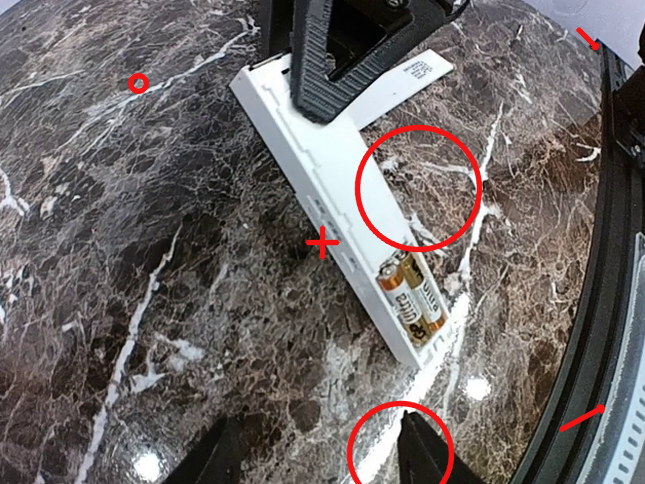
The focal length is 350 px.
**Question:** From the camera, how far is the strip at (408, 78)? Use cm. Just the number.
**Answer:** 25.2

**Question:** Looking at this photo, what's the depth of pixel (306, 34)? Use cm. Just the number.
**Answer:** 10.8

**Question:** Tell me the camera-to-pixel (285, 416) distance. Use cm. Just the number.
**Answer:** 15.7

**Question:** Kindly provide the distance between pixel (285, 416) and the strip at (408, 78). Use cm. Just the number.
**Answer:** 24.9

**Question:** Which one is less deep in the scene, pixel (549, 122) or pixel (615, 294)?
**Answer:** pixel (615, 294)

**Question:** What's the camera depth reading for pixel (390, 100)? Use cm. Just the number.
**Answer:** 24.2

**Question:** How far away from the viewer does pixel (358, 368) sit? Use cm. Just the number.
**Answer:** 17.1

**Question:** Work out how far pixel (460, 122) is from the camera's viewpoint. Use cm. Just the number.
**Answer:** 24.8

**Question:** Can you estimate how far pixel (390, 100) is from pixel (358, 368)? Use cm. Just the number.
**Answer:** 18.5

